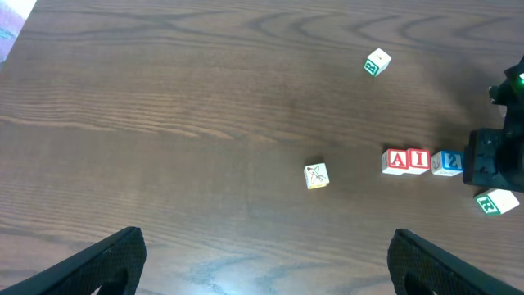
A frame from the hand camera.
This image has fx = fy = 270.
Measured at the fingertips, my distance to the cube near (377,61) is 0.448 m.
